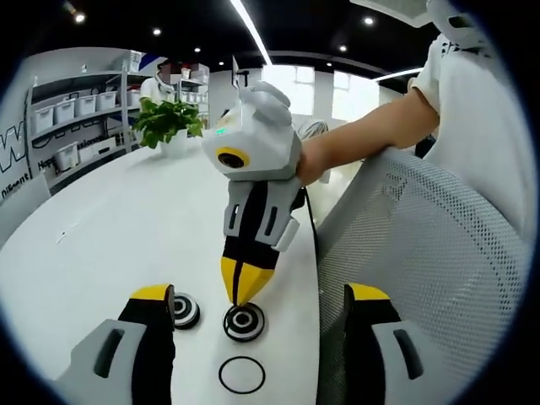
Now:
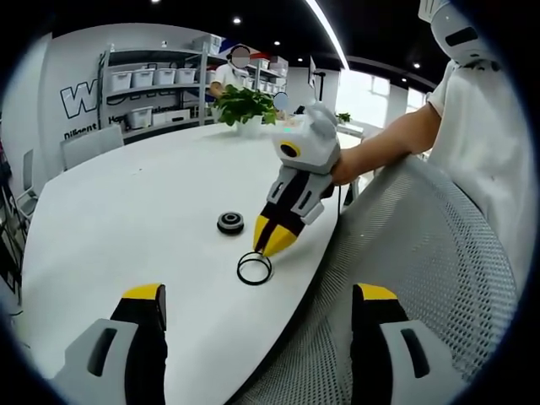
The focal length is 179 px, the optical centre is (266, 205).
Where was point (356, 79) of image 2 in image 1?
[279, 72]
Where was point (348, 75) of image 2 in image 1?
[270, 70]
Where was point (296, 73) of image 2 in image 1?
[218, 78]
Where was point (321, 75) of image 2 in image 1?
[245, 74]
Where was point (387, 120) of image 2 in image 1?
[315, 106]
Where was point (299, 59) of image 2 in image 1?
[221, 63]
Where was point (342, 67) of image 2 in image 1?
[265, 63]
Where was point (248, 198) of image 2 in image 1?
[191, 255]
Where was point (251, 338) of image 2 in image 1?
out of view
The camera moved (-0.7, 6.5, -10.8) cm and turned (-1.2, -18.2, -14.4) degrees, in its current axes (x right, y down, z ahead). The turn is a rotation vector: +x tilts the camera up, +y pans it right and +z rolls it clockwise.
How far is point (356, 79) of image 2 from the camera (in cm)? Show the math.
Match in image 1: (279, 72)
Lens distortion: too large to triangulate
Depth ≈ 376.4 cm
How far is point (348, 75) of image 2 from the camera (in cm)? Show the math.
Match in image 1: (270, 70)
Lens distortion: too large to triangulate
Depth ≈ 381.5 cm
